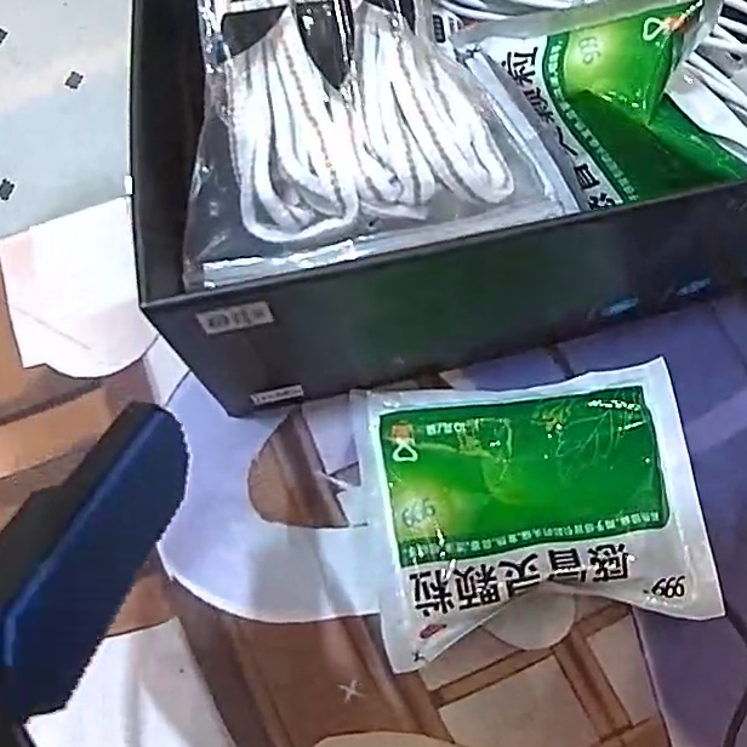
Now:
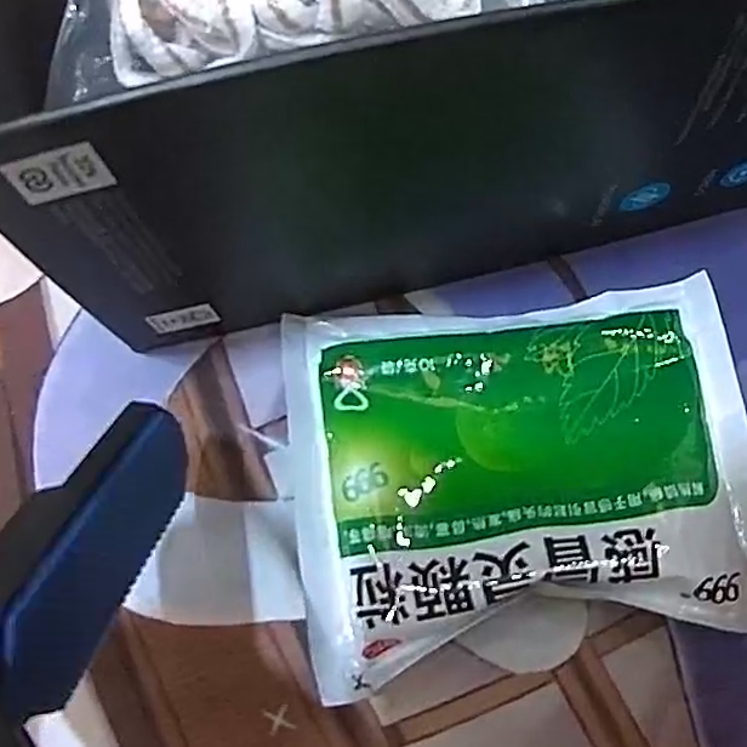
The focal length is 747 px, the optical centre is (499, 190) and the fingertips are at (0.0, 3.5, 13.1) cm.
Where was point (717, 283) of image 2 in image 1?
[671, 365]
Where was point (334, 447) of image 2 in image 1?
[394, 487]
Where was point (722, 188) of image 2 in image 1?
[678, 296]
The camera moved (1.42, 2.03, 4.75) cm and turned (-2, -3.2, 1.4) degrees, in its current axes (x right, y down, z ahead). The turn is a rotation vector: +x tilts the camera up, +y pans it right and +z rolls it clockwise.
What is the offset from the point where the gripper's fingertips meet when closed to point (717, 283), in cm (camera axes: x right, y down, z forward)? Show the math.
In image 1: (671, 365)
Lens distortion: too large to triangulate
Depth ≈ 14.7 cm
Right of the camera = (x - centre x) · depth / focal length = (717 - 499) · 14.7 / 747 = 4.3 cm
Down from the camera = (y - centre y) · depth / focal length = (283 - 190) · 14.7 / 747 = 1.8 cm
Offset = (right, down, depth) - fingertips = (4.3, 1.8, 14.7) - (0.0, 3.5, 13.1) = (4.3, -1.7, 1.6) cm
Would closing now pinch that exact spot? no
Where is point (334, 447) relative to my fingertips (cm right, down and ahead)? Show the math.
In image 1: (394, 487)
Lens distortion: large, but it mostly cancels out here
Without the rotation = (394, 487) rotated by (2, 3.2, -1.4) degrees = (444, 457)
Disparity in x = 444 - 334 = 110 px
Pixels from centre = 444 - 499 = -55 px
Depth = (focal length · move right - pixels from centre · move ahead) / disparity = (747 · 1.42 - (-55) · 4.75) / 110 = (1060.74 - (-261.25)) / 110 = 1321.99 / 110 = 12.0 cm
Right of the camera ≈ -2.8 cm
Down from the camera ≈ 4.4 cm
Offset = (right, down, depth) - fingertips = (-2.8, 4.4, 12.0) - (0.0, 3.5, 13.1) = (-2.8, 0.9, -1.1) cm
Would closing now pinch that exact spot? maybe
